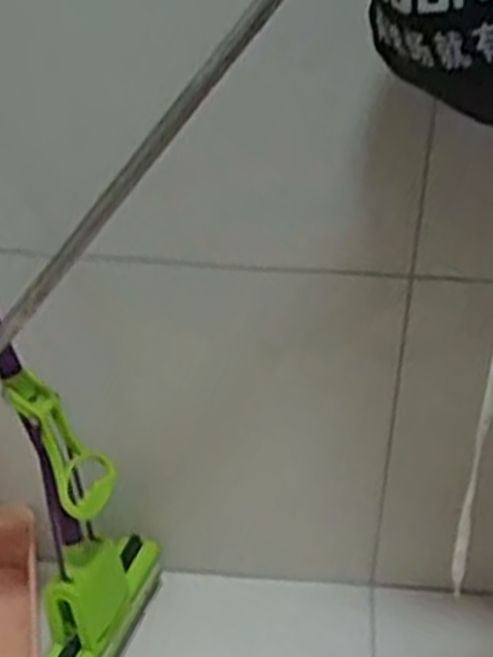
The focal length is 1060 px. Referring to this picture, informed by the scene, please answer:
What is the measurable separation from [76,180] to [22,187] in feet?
0.262

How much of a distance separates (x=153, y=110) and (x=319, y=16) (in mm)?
343

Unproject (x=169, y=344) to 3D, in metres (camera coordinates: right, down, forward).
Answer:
(-0.087, 0.020, 1.189)

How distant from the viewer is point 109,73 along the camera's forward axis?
1208 mm

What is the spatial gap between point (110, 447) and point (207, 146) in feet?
1.506

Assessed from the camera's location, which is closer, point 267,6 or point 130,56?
point 267,6

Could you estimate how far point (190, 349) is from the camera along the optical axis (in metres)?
1.197

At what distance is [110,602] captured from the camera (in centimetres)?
110.6

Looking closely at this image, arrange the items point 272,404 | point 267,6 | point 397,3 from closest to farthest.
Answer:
point 397,3 → point 267,6 → point 272,404

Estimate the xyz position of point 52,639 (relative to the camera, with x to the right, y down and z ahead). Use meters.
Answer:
(-0.201, 0.320, 1.055)

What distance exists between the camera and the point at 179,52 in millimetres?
1125

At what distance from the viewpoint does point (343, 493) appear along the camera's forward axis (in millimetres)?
1313

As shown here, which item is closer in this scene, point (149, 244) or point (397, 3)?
point (397, 3)

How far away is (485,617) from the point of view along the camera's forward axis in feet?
4.044

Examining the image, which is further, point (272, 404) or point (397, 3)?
point (272, 404)

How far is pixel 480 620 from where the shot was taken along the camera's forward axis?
122.6 cm

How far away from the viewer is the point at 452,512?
1.313 m

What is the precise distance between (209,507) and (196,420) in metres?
0.139

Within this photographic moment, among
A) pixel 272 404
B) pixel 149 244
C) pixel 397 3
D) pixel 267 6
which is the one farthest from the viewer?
pixel 272 404

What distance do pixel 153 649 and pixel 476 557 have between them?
15.84 inches

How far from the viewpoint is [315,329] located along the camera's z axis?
114.6 centimetres

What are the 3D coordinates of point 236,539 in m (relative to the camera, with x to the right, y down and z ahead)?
(-0.013, 0.276, 1.360)

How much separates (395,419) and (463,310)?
7.20 inches
